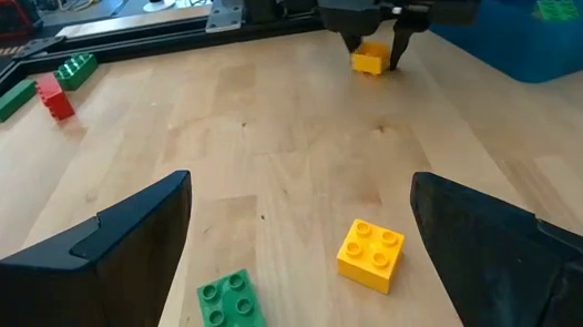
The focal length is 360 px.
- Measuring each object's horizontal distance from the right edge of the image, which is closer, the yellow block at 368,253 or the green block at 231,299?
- the yellow block
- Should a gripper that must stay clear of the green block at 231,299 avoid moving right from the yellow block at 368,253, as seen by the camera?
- no
